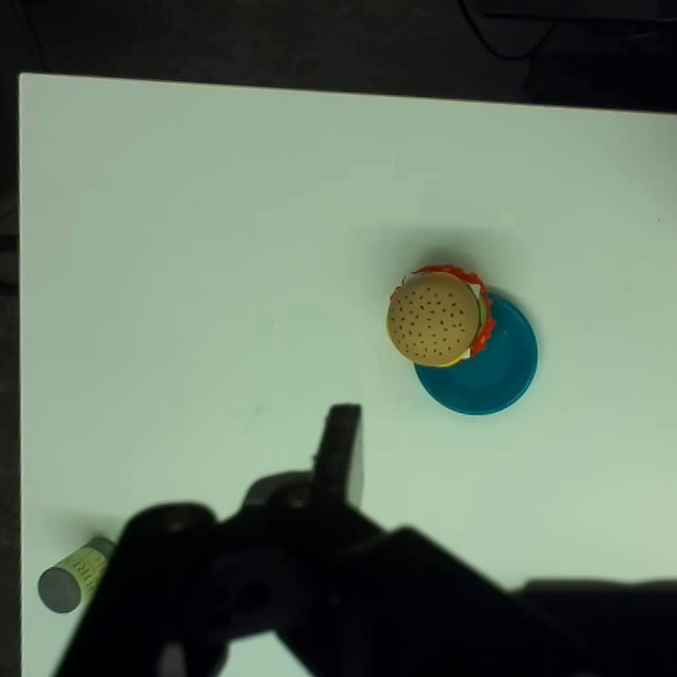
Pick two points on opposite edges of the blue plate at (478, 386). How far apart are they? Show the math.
Actual span: about 9.4 cm
Opposite edges: (444, 404), (528, 322)
Span in pixels = sqrt((528 - 444)^2 + (404 - 322)^2) = 117 px
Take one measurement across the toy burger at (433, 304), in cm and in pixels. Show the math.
Actual span: about 7.2 cm
Opposite edges: (419, 269), (458, 361)
Span in pixels = sqrt((458 - 419)^2 + (361 - 269)^2) = 100 px
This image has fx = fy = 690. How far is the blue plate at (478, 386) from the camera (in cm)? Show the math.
Distance from the camera = focal length * actual span / span in pixels = 690 * 9.4 / 117 = 55.4 cm
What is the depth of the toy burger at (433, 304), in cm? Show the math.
Distance from the camera = focal length * actual span / span in pixels = 690 * 7.2 / 100 = 49.7 cm
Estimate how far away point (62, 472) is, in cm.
66.7
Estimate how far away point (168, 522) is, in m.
0.11
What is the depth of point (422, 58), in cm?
128.4
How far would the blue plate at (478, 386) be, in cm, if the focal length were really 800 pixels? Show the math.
Distance from the camera = focal length * actual span / span in pixels = 800 * 9.4 / 117 = 64.3 cm
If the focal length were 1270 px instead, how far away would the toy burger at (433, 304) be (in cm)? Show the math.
Distance from the camera = focal length * actual span / span in pixels = 1270 * 7.2 / 100 = 91.4 cm
